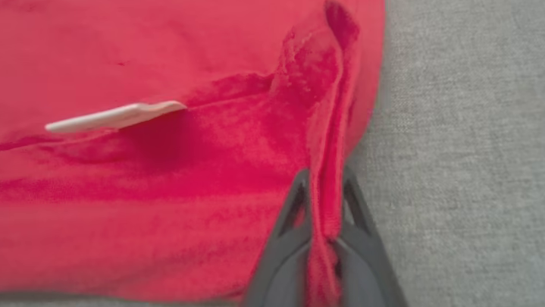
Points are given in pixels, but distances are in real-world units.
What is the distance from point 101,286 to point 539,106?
15.7 centimetres

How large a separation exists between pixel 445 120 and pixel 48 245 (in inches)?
5.60

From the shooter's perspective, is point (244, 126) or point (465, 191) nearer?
point (465, 191)

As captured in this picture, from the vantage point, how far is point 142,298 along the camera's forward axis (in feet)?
0.404

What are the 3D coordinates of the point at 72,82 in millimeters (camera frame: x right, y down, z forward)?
(-92, -33, 181)

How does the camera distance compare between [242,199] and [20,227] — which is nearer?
[242,199]

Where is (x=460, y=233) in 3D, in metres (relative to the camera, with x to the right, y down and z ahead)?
(0.055, 0.024, 0.103)

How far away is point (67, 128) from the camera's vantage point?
0.477 ft

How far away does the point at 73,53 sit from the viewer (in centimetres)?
19.4

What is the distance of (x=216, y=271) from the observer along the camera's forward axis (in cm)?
11.6

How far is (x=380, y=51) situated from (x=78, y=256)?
130mm

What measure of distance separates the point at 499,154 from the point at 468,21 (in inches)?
2.47

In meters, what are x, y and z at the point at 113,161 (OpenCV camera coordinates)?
(-0.058, 0.003, 0.144)

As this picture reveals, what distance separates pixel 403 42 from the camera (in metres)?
0.144

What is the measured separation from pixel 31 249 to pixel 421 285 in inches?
5.04

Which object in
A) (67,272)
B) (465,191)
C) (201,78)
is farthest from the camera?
(201,78)

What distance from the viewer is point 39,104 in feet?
0.581

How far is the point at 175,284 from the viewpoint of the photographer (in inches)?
4.71

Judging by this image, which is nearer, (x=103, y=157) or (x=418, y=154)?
(x=418, y=154)

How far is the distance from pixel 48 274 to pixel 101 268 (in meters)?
0.019

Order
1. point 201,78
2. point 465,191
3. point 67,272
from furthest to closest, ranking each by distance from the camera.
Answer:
point 201,78, point 67,272, point 465,191

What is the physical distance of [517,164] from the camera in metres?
0.108

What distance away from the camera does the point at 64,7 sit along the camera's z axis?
0.223 meters
